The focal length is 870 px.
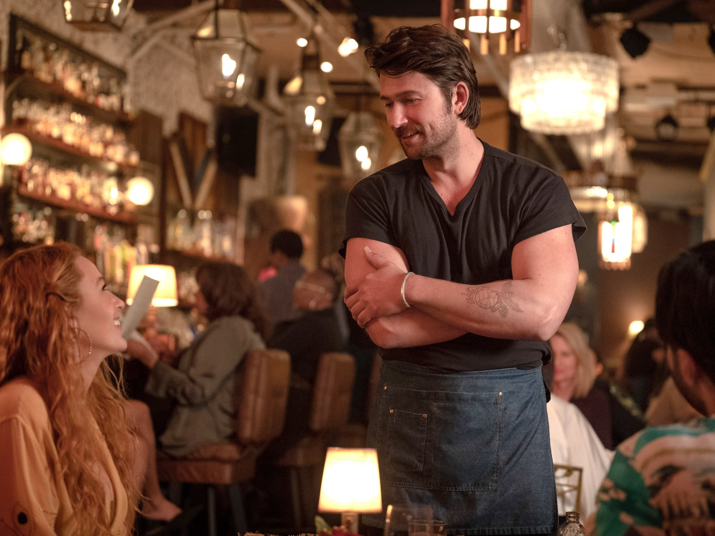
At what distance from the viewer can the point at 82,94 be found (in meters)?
6.07

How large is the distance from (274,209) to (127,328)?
5.99 meters

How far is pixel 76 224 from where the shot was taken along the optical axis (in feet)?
18.9

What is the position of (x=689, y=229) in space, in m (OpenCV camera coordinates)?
(6.83, -0.80, 17.84)

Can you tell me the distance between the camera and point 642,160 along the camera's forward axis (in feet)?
44.7

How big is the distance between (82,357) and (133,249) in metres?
4.98

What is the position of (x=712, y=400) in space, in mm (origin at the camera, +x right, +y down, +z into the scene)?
(506, 188, 1232)

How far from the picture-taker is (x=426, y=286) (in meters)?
1.74

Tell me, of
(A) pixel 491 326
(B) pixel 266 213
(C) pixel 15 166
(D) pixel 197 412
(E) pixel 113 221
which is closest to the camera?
(A) pixel 491 326

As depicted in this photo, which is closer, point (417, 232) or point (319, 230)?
point (417, 232)

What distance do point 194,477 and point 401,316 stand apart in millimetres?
2551

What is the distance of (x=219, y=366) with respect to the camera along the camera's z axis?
4098 mm

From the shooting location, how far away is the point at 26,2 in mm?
5567

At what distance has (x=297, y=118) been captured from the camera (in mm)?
5612

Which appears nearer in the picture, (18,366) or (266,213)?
(18,366)

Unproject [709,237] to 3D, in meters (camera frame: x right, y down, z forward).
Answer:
(2.93, -0.25, 7.20)

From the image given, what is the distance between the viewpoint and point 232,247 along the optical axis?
29.9ft

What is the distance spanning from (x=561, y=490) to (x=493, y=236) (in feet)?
4.56

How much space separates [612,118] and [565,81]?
16.1ft

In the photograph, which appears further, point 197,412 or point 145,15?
point 145,15

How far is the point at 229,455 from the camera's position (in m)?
4.01

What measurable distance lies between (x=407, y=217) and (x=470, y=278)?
189 mm

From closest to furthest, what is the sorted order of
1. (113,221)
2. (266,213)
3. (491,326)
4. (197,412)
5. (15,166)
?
1. (491,326)
2. (197,412)
3. (15,166)
4. (113,221)
5. (266,213)
